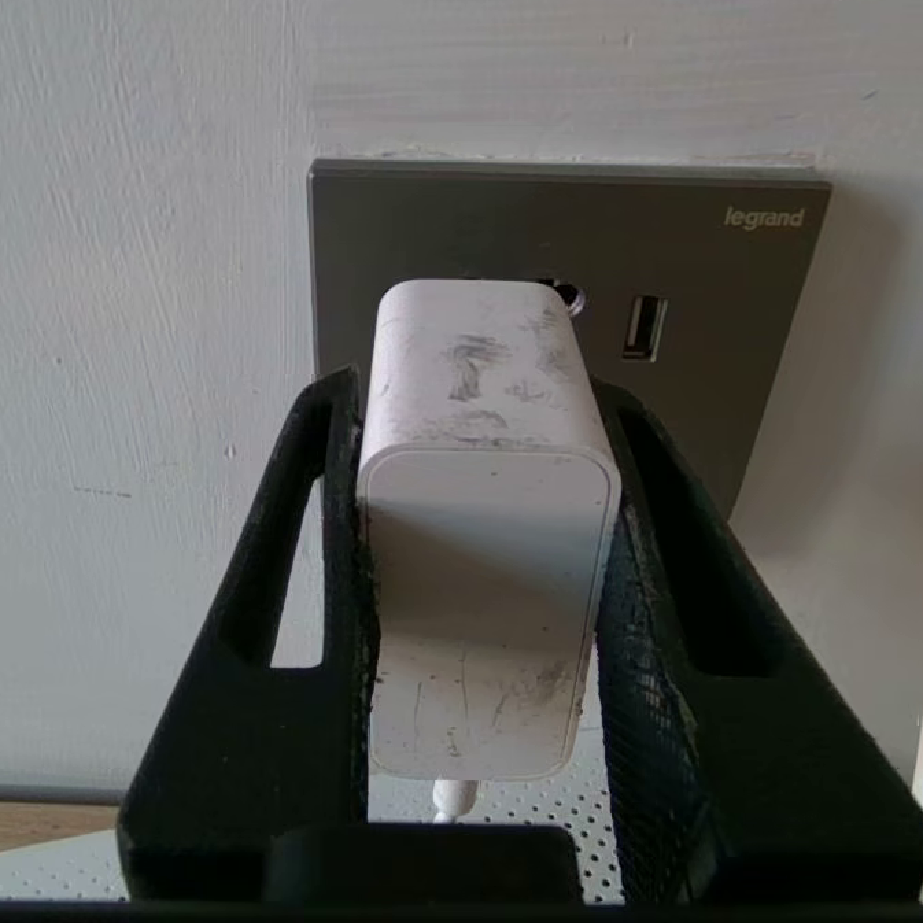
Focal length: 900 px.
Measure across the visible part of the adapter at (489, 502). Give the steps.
Physical size ~ 6.9 cm
Edges: (489, 280), (489, 781)
Apparent size = 781 - 280 = 501 px
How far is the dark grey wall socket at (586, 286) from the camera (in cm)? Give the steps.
Physical size ~ 9.1 cm
Edges: (308, 199), (783, 348)
Apparent size = sqrt((783 - 308)**2 + (348 - 199)**2) = 498 px
Distance from the camera = focal length * physical size / apparent size = 900 * 9.1 / 498 = 16.4 cm
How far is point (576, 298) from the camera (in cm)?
16.2
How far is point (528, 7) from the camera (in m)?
0.14
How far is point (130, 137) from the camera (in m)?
0.16
